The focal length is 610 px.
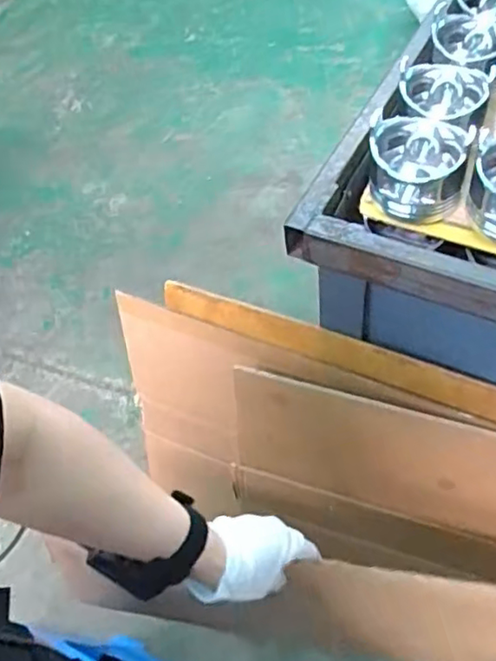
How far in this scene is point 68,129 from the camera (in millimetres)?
1768

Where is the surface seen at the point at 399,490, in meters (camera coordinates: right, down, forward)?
(0.178, 0.186, 0.721)

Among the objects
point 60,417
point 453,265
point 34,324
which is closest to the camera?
point 60,417

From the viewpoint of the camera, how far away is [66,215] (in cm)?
154.3

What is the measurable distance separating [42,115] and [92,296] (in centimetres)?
72.1

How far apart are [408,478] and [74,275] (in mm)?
997

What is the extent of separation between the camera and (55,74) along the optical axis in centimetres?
196.2

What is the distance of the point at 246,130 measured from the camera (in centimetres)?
170.4

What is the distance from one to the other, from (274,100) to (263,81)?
0.125 metres

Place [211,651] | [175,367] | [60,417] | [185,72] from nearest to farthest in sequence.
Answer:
[60,417]
[175,367]
[211,651]
[185,72]

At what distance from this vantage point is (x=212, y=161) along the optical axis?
164.5 cm

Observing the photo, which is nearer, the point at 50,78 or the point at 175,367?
the point at 175,367

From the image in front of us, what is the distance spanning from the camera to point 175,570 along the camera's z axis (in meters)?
0.510

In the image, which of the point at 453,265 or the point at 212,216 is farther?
the point at 212,216

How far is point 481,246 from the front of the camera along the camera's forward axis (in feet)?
1.755

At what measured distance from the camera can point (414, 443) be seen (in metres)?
0.643

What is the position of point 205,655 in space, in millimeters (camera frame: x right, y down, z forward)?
(-57, 460, 920)

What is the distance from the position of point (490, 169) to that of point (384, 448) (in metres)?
0.312

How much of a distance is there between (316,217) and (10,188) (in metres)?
1.355

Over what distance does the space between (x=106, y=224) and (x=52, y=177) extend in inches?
8.53

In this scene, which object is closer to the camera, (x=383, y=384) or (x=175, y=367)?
(x=383, y=384)

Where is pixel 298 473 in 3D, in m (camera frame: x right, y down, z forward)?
(0.065, 0.177, 0.776)

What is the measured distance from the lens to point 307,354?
2.228 ft
